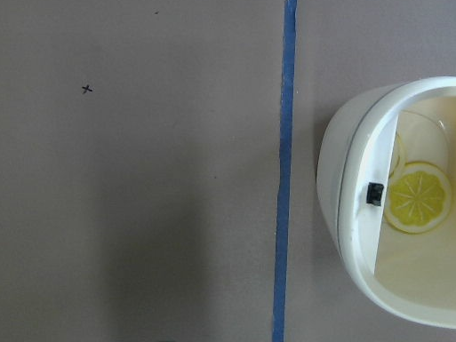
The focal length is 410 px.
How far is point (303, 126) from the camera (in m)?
0.347
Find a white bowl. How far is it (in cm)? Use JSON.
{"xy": [346, 182], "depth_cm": 21.9}
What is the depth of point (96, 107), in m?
0.342
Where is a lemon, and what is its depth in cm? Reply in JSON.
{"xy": [418, 198], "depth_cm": 34.7}
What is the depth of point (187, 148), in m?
0.347
